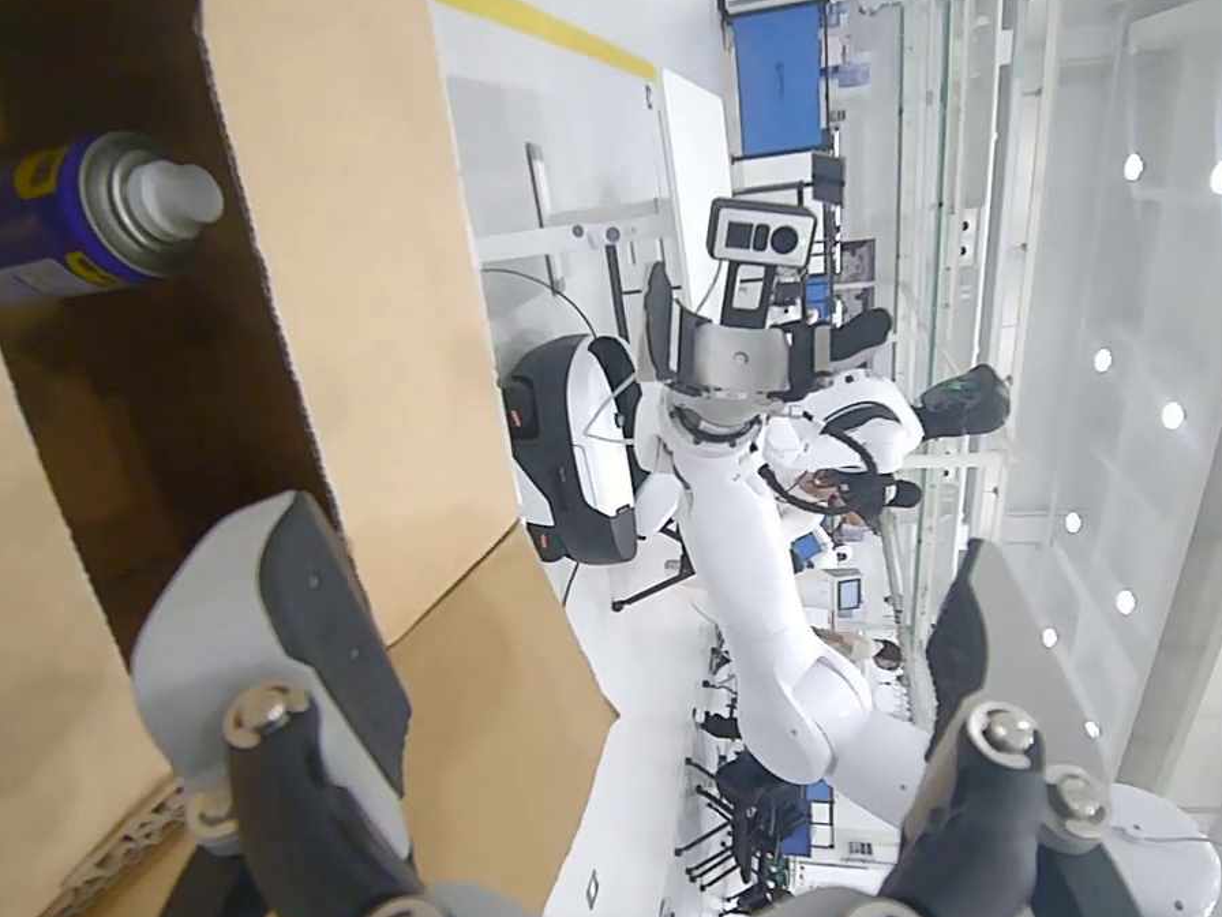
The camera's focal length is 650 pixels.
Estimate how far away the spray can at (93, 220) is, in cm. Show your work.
Actual size ~ 4.4 cm
Edge pixels: (74, 142), (111, 291)
Apparent size = sqrt((111 - 74)**2 + (291 - 142)**2) = 154 px
Depth = focal length * actual size / apparent size = 650 * 4.4 / 154 = 18.6 cm
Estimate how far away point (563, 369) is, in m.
1.879
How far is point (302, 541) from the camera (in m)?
0.096
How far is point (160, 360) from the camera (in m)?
0.279
